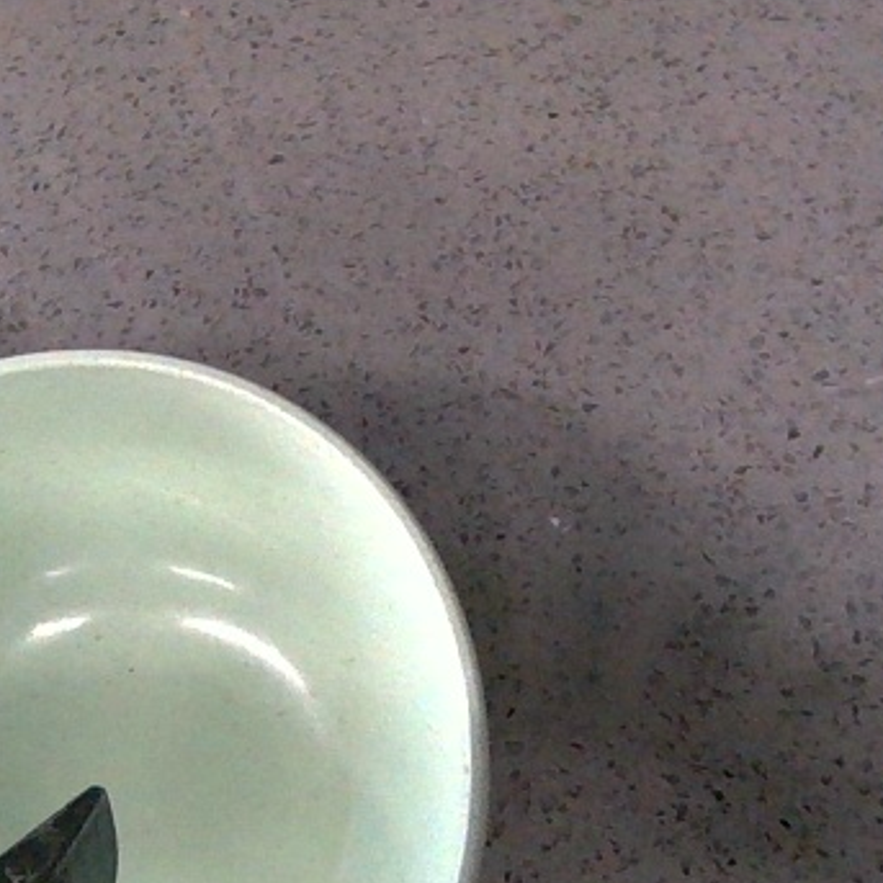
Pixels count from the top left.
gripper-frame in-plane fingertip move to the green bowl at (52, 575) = Left: 0.080 m; down: 0.026 m
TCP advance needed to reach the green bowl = 0.095 m
